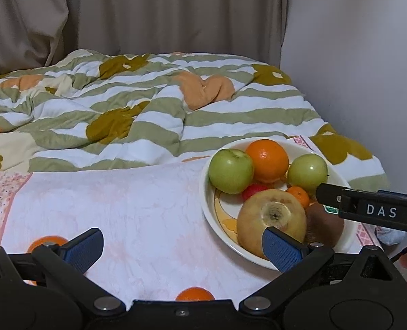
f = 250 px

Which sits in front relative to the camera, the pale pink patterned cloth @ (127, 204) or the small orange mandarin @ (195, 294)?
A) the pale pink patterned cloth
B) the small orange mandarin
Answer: B)
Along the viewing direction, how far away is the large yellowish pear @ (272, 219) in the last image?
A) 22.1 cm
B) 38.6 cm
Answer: A)
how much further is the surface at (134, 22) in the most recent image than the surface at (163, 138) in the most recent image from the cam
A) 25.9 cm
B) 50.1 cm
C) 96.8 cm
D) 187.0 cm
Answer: B)
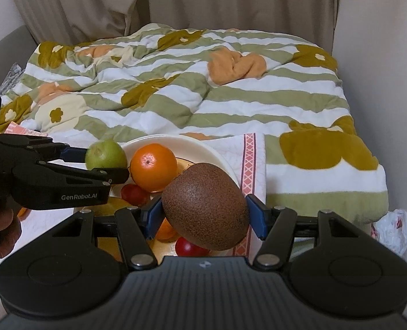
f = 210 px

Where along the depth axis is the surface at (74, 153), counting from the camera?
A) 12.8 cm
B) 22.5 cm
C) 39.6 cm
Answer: B)
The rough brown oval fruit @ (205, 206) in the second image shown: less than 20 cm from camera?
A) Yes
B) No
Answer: A)
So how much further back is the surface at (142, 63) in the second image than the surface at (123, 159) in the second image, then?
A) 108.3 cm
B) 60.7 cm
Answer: B)
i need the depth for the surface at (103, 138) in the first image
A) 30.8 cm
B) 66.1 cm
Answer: B)
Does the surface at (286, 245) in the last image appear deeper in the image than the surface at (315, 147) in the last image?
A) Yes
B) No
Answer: B)
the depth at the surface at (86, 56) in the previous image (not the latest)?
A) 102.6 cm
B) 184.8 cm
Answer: A)
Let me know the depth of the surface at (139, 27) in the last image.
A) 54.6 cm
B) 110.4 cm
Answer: B)
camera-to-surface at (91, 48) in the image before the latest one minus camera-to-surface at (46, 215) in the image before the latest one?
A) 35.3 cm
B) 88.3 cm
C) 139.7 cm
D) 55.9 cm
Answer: B)
